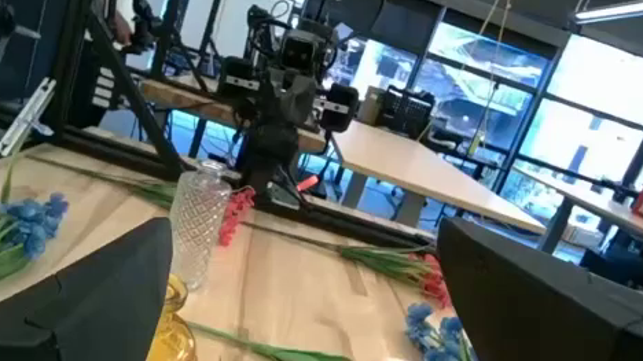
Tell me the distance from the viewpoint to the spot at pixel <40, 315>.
5.8 cm.
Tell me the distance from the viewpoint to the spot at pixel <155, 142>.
72.0 cm.
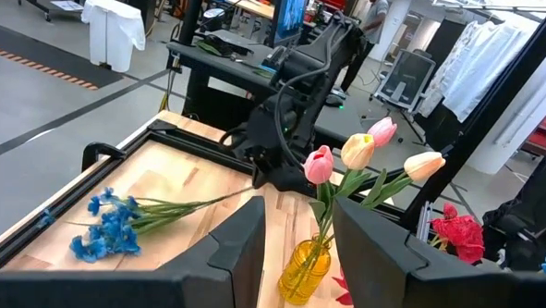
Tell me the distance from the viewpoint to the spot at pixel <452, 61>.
373.8 cm.
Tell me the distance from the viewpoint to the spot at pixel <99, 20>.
288.7 cm.
